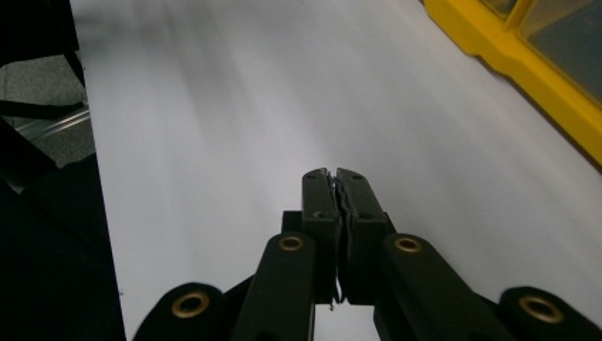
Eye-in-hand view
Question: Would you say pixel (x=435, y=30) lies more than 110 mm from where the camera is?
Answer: yep

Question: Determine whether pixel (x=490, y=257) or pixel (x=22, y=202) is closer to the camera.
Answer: Pixel (x=490, y=257) sits closer.

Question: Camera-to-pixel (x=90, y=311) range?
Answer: Somewhere near 233 mm.

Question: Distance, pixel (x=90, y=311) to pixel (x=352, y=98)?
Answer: Roughly 252 mm in a straight line.

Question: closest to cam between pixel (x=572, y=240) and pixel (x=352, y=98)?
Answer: It's pixel (x=572, y=240).

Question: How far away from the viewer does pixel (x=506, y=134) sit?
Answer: 187 mm.

